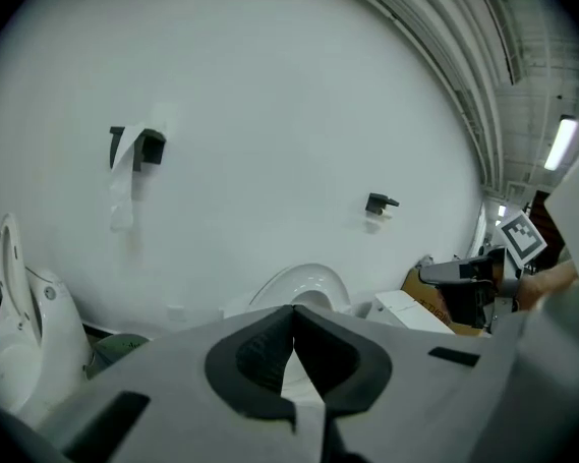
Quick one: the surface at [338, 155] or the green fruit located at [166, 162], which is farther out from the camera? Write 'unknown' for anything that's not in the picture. unknown
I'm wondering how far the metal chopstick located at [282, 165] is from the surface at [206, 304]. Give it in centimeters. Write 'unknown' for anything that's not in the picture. unknown
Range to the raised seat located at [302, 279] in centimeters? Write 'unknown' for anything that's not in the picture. 39.2 cm.
